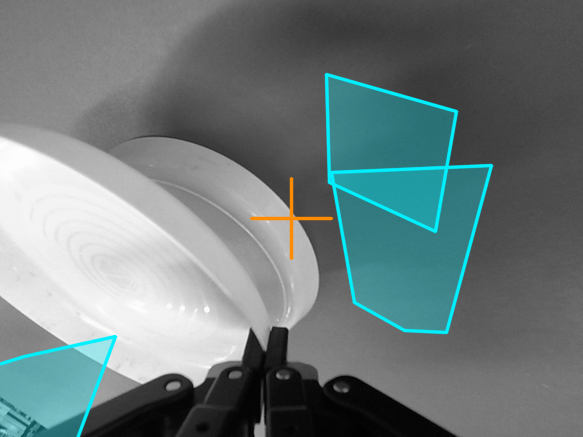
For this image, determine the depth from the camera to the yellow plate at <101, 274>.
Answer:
Approximately 18.5cm
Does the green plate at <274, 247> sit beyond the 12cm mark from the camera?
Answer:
Yes
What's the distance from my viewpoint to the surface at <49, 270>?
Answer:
Approximately 19.7cm
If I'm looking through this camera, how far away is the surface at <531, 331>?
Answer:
Approximately 19.8cm
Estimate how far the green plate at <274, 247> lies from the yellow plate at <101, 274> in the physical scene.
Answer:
Approximately 9.2cm
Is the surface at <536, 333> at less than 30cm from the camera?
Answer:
Yes
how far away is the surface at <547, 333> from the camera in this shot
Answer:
Approximately 19.5cm
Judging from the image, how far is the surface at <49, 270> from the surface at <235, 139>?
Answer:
Approximately 12.9cm
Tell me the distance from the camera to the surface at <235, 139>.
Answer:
Approximately 19.0cm
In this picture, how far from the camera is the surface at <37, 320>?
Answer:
Approximately 20.1cm
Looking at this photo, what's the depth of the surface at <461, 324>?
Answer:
Approximately 21.3cm
